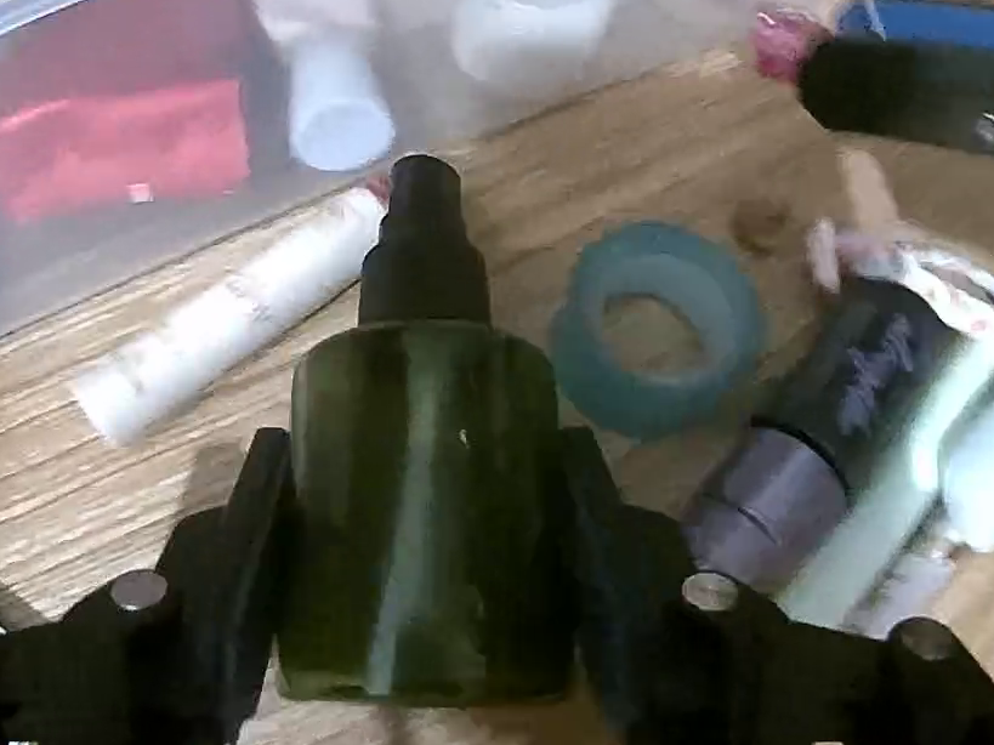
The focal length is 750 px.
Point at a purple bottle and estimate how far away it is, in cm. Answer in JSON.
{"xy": [829, 414], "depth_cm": 11.1}
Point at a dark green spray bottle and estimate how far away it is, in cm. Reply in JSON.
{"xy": [422, 487], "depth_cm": 9.1}
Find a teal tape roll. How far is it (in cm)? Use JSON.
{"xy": [659, 317], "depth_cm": 15.1}
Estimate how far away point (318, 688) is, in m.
0.082
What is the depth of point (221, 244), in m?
0.155
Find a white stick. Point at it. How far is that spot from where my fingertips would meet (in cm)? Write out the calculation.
Where the fingertips would meet: at (425, 456), depth ≈ 13.1 cm
White stick: at (234, 317), depth ≈ 13.1 cm
Ahead = object depth - fingertip depth = 13.1 - 13.1 = 0.0 cm
Right of the fingertips ≈ -3.4 cm
Down from the fingertips ≈ -2.5 cm
Distance = √(ahead² + right² + down²) = √(0.0² + (-3.4)² + (-2.5)²) = 4.2 cm
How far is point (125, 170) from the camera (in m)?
0.122
